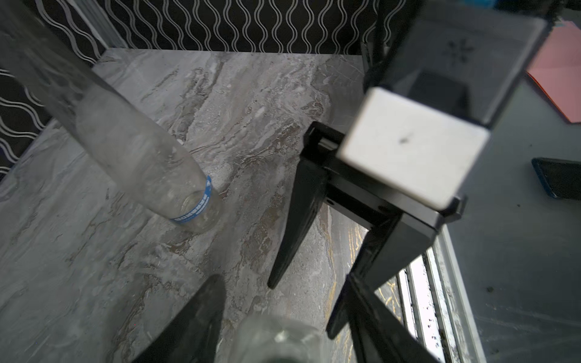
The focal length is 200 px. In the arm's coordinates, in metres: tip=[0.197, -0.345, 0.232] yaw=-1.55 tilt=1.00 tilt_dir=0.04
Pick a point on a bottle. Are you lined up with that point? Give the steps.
Bottle: at (144, 159)
Spot straight below the gripper: (293, 295)
Offset right in the image: about -0.132 m
Offset up in the image: about 0.101 m
Image right, in the arm's axes = (cos(yaw), sin(yaw)) = (cos(-1.55), sin(-1.55)) = (0.021, -1.000)
Image up, in the arm's axes = (-sin(yaw), cos(yaw)) = (1.000, 0.021)
Move = offset right * image right + offset up * image up = -0.132 * (0.021, -1.000) + 0.101 * (1.000, 0.021) = (0.098, 0.134) m
New position = tip + move = (0.197, -0.345) + (0.098, 0.134) = (0.295, -0.211) m
Distance to move = sqrt(0.098^2 + 0.134^2) = 0.166 m
Lined up (within 0.02 m)? 0.166 >= 0.02, so no
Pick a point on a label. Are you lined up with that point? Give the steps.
Label: at (198, 208)
Spot straight below the gripper: (293, 295)
Offset right in the image: about -0.122 m
Offset up in the image: about 0.094 m
Image right, in the arm's axes = (cos(yaw), sin(yaw)) = (cos(-1.55), sin(-1.55)) = (0.021, -1.000)
Image up, in the arm's axes = (-sin(yaw), cos(yaw)) = (1.000, 0.021)
Move = offset right * image right + offset up * image up = -0.122 * (0.021, -1.000) + 0.094 * (1.000, 0.021) = (0.091, 0.124) m
New position = tip + move = (0.197, -0.345) + (0.091, 0.124) = (0.288, -0.221) m
Distance to move = sqrt(0.091^2 + 0.124^2) = 0.154 m
Lined up (within 0.02 m)? 0.154 >= 0.02, so no
